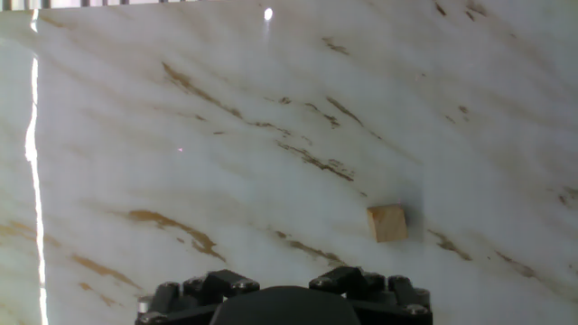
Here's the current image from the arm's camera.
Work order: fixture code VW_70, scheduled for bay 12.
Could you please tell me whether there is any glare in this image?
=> Yes, bright glare at the left.
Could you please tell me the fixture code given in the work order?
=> The fixture code given in the work order is VW_70.
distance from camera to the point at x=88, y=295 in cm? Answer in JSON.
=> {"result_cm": 41.9}
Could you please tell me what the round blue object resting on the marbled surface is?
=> The object resting on the surface is actually a tan, wood-like block with flat sides, rather than a round blue one.
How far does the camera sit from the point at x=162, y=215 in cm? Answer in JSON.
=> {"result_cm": 41.9}
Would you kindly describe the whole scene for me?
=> The camera looks onto a pale, glossy surface with brown and gold marble-like veining. A small tan block sits towards the lower right, and dark gripper parts are visible along the bottom edge. A bright streak of reflected light runs down the left side.
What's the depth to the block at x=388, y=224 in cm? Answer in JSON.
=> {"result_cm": 39.8}
